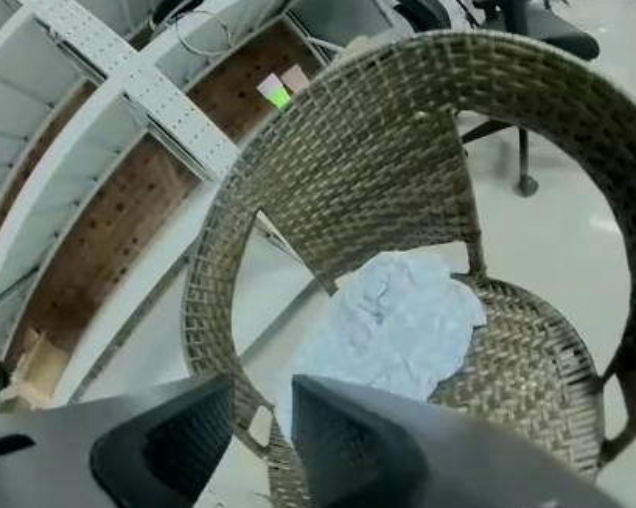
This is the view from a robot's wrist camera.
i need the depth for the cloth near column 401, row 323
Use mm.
284

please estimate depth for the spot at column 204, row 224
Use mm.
329

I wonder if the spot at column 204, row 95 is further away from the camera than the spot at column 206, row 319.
Yes.

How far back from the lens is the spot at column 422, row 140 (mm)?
258

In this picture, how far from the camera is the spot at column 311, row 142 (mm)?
296

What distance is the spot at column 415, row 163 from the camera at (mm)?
277

